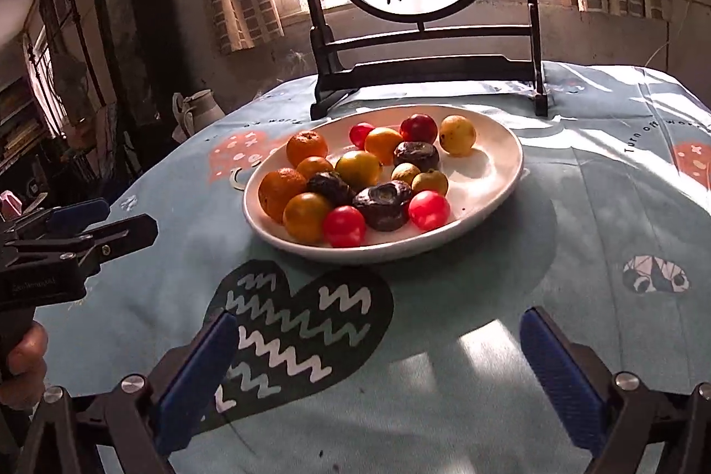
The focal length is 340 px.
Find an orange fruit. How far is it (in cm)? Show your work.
Position in the image: (282, 184)
Endpoints: (264, 211), (294, 169)
Size in the image = √((294 - 264)² + (211 - 169)²) = 52 px
Actual size ≈ 4.3 cm
Distance = focal length · actual size / size in the image = 340 · 4.3 / 52 = 28.1 cm
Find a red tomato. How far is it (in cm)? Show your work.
Position in the image: (344, 226)
Endpoints: (322, 226), (365, 226)
Size in the image = 365 - 322 = 43 px
Actual size ≈ 3.1 cm
Distance = focal length · actual size / size in the image = 340 · 3.1 / 43 = 24.5 cm
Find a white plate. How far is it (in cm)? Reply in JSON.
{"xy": [482, 179], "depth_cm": 28.8}
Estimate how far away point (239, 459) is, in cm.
13.7
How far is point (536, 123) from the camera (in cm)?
38.3
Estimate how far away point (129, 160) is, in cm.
159.9
